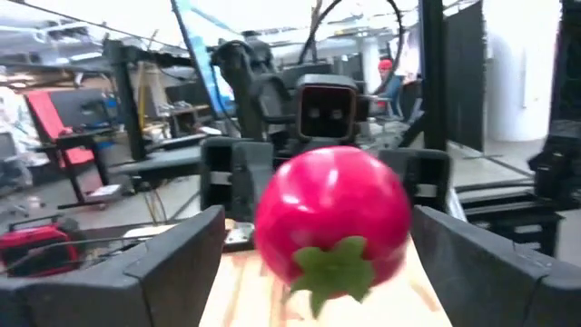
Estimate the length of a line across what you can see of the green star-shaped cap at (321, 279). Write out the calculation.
True size: about 3.3 cm
Opposite edges: (290, 287), (372, 267)
Size in the image = sqrt((372 - 290)^2 + (287 - 267)^2) = 84 px
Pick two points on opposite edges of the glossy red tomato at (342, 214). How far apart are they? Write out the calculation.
True size: about 6.2 cm
Opposite edges: (257, 214), (410, 215)
Size in the image = sqrt((410 - 257)^2 + (215 - 214)^2) = 153 px
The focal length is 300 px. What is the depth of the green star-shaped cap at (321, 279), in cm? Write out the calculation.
Distance = focal length * true size / size in the image = 300 * 3.3 / 84 = 11.8 cm
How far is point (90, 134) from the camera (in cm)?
370.3
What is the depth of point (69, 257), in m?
2.362
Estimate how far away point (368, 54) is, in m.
4.011
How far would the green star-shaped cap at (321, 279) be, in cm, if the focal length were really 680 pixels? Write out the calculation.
Distance = focal length * true size / size in the image = 680 * 3.3 / 84 = 26.7 cm
